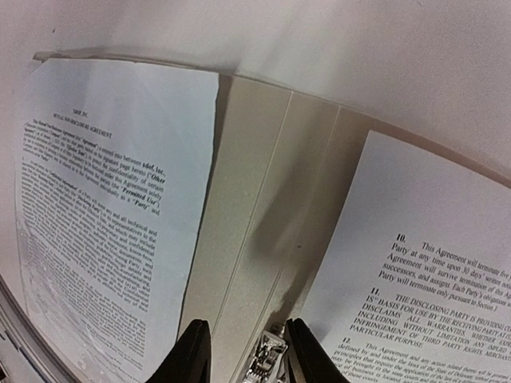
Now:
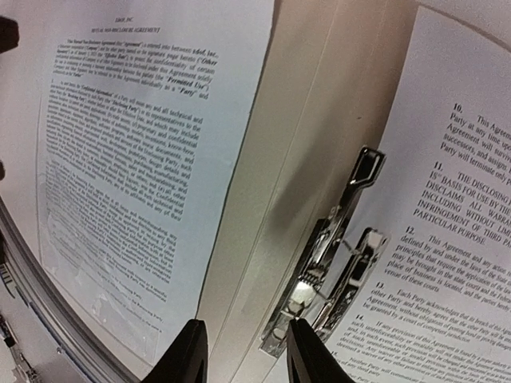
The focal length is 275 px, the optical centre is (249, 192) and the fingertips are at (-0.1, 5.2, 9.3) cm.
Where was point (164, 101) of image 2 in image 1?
[122, 210]
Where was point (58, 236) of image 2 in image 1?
[42, 299]
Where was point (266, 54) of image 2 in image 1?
[208, 181]
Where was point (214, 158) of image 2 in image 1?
[170, 268]
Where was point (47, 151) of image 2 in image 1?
[25, 223]
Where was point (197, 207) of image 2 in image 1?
[160, 304]
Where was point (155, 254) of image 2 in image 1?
[129, 333]
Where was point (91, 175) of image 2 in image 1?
[66, 256]
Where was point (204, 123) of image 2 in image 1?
[159, 236]
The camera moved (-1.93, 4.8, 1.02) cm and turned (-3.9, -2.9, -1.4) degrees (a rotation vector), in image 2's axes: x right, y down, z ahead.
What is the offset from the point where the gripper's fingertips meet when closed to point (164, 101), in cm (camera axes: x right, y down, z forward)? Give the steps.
In image 1: (122, 210)
Lens distortion: too large to triangulate
Depth by eye ~ 14.0 cm
Right of the camera ~ -4.6 cm
Down from the camera ~ -4.9 cm
From the fingertips = (right, down, depth) - fingertips = (-4.6, -4.9, 14.0) - (-0.1, 5.2, 9.3) = (-4.5, -10.1, 4.7) cm
Between the fingers? no
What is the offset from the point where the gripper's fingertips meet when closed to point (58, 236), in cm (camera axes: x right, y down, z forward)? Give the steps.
In image 1: (42, 299)
Lens distortion: too large to triangulate
Depth by eye ~ 22.1 cm
Right of the camera ~ -18.6 cm
Down from the camera ~ 4.3 cm
From the fingertips = (right, down, depth) - fingertips = (-18.6, 4.3, 22.1) - (-0.1, 5.2, 9.3) = (-18.5, -0.9, 12.8) cm
Between the fingers? no
